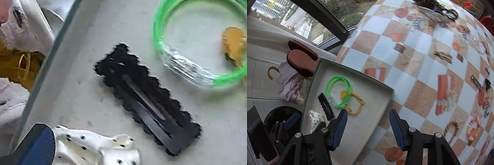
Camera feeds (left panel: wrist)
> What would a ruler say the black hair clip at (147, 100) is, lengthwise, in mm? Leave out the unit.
82
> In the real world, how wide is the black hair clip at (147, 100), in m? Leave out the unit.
0.027
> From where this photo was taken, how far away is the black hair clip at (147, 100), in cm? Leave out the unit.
18.4
